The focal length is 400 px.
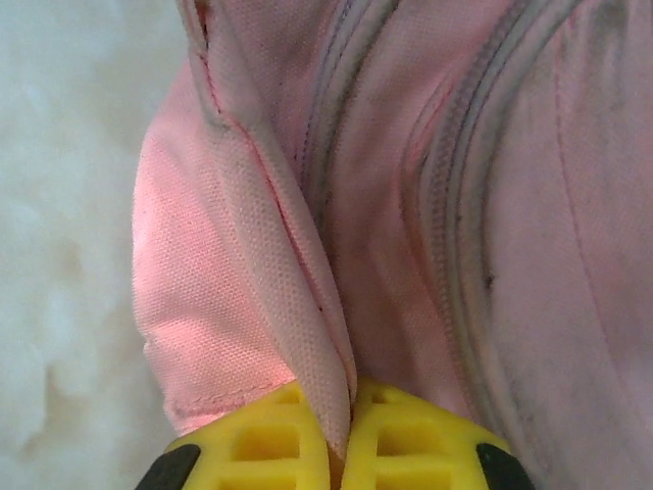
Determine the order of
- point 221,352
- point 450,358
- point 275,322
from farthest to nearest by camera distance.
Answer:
point 450,358 → point 221,352 → point 275,322

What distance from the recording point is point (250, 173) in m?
0.07

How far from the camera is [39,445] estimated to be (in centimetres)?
10.8

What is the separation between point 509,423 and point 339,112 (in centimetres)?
10.3

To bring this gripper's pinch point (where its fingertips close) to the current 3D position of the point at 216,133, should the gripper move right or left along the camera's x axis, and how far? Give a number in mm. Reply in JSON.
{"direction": "left", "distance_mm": 21}

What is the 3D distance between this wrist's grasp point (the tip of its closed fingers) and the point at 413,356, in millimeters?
33

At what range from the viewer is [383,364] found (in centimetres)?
11.3

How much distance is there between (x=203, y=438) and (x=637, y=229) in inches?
5.49

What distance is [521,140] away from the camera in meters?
0.12

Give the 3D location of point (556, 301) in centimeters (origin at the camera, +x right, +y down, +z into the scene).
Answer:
(7.1, 1.6, 12.3)

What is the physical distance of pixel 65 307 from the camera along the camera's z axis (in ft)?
0.35

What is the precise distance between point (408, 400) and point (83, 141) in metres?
0.10

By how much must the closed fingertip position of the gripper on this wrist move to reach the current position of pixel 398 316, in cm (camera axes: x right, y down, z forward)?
(2.0, -1.6, 2.0)

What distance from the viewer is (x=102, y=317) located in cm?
11.0

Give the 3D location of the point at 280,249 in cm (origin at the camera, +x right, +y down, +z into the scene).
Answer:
(-0.8, 0.0, 7.3)

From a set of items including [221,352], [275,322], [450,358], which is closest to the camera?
[275,322]

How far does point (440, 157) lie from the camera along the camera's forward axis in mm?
110

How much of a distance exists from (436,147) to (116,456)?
13.0 centimetres

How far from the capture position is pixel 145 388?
119mm

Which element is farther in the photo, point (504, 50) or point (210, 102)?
point (504, 50)

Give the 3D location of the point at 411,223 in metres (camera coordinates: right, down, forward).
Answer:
(0.024, -0.007, 0.113)

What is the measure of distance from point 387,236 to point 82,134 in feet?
0.27

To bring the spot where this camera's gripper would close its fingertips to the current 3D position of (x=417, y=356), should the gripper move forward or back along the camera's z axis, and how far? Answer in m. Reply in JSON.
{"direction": "forward", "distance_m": 0.021}

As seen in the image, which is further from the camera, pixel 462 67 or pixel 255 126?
pixel 462 67

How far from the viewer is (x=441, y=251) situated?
11.2cm

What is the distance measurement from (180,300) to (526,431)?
0.11 meters
